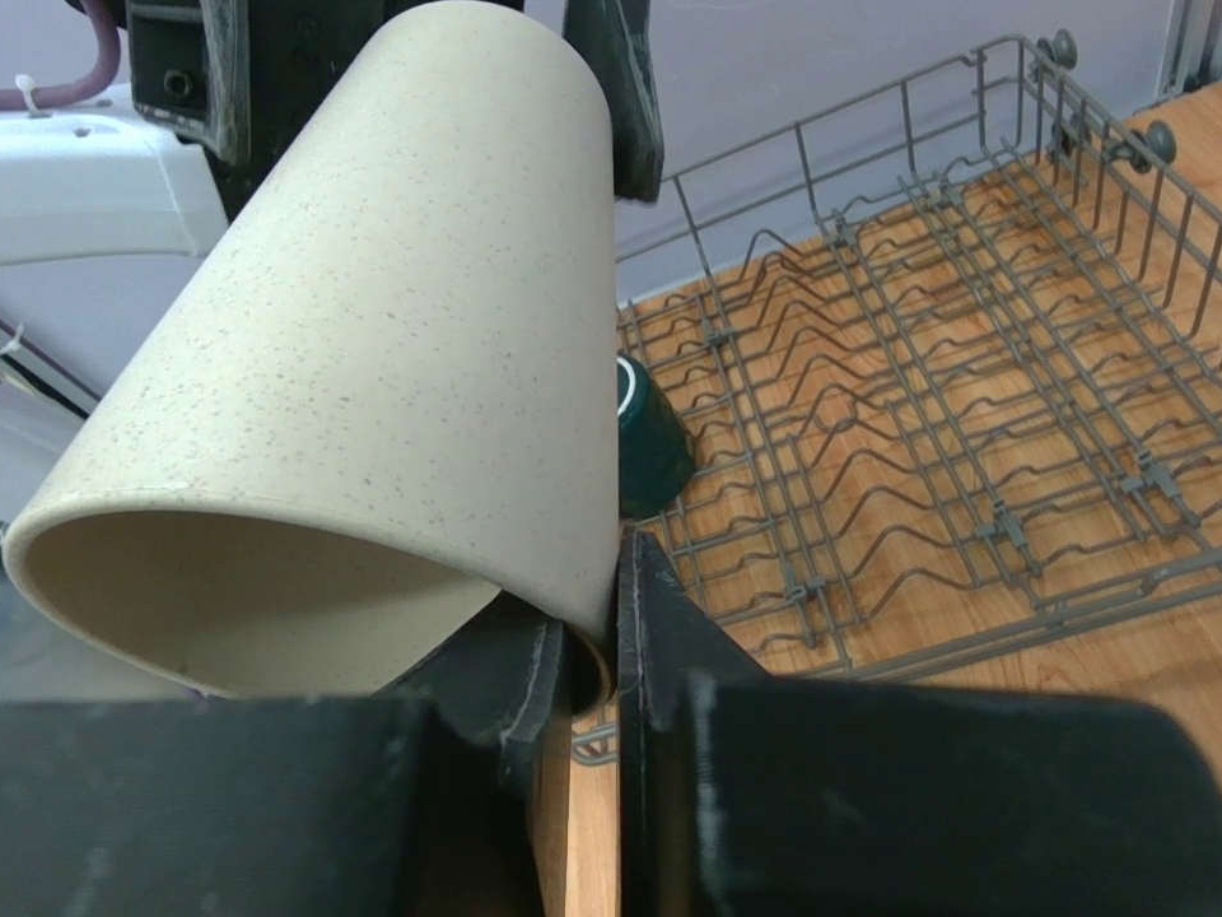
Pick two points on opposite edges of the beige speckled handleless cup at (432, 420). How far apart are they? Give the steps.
Real size: about 7.5 cm
Endpoints: (210, 257), (615, 554)
Size in pixels = sqrt((615 - 210)^2 + (554 - 257)^2) = 502 px
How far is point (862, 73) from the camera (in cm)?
64.4
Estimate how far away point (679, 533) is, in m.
0.573
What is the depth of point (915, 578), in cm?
49.3
